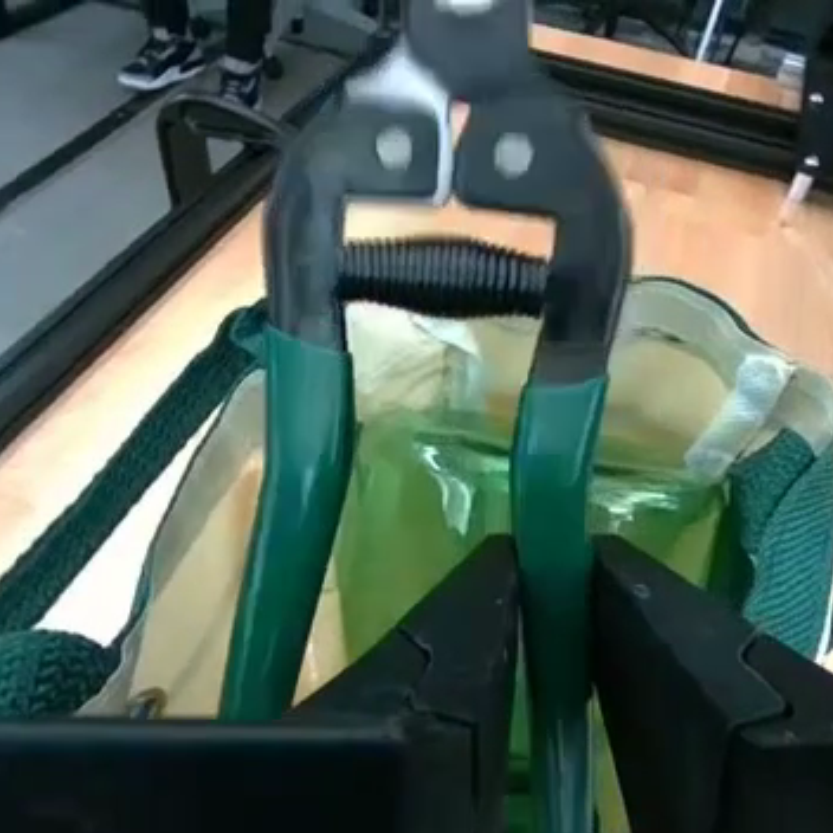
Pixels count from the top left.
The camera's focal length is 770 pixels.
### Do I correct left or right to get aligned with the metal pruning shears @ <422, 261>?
Left

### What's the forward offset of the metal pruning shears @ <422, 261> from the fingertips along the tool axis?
Approx. 1.2 centimetres

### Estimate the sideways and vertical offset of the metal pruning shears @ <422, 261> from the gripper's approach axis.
Left 1.8 centimetres, up 4.1 centimetres

